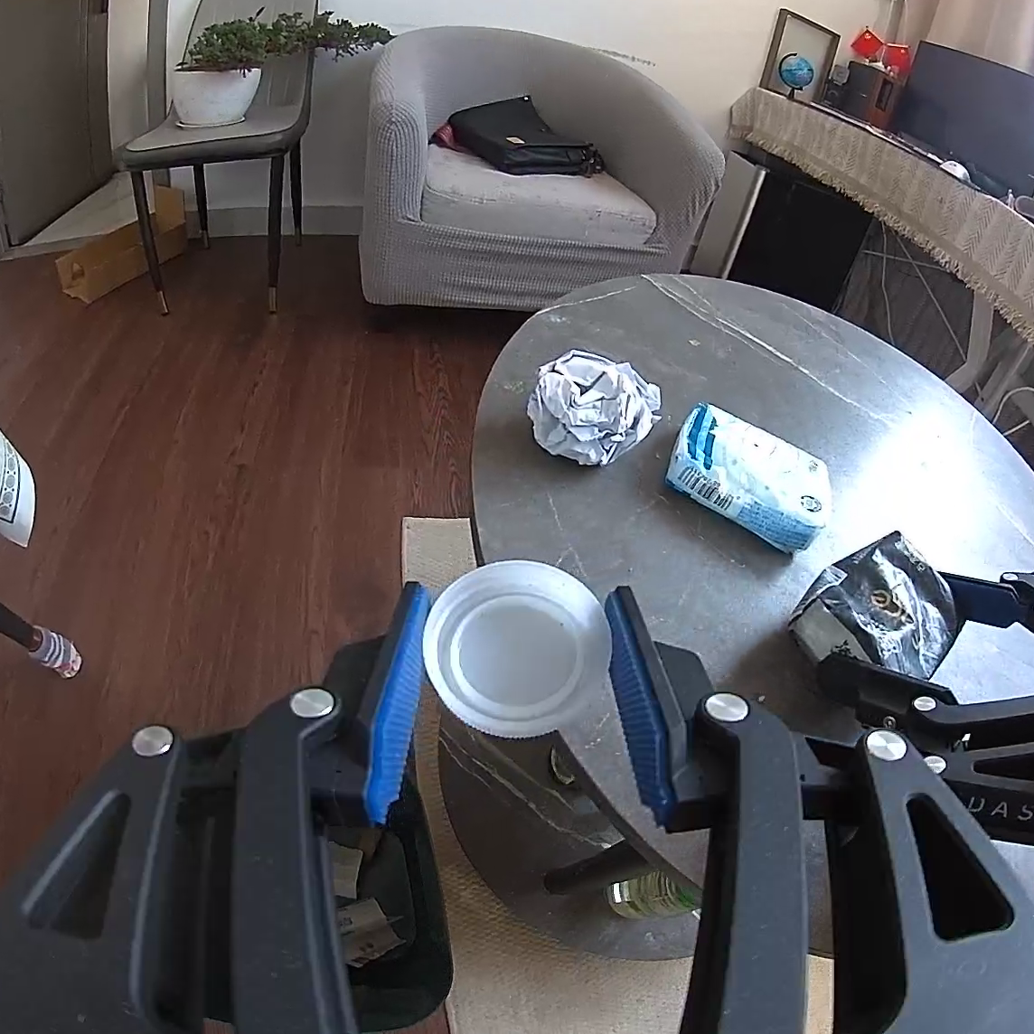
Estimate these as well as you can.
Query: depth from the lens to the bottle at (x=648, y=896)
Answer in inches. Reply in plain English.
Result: The distance between the lens and the bottle at (x=648, y=896) is 12.7 inches.
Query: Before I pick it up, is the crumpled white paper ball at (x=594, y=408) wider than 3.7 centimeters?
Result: Yes.
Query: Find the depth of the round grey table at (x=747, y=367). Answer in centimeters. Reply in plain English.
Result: The camera sees the round grey table at (x=747, y=367) at a depth of 32.9 centimeters.
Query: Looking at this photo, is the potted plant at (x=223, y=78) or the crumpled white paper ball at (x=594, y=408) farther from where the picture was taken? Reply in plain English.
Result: As for the potted plant at (x=223, y=78) and the crumpled white paper ball at (x=594, y=408), the farther away is the potted plant.
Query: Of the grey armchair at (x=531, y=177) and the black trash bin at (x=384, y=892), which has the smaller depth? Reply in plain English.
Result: In this photo, of the grey armchair at (x=531, y=177) and the black trash bin at (x=384, y=892), the one closer to the camera is the black trash bin.
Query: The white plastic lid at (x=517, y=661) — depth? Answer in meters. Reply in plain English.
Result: The white plastic lid at (x=517, y=661) appears at a camera distance of 0.117 meters.
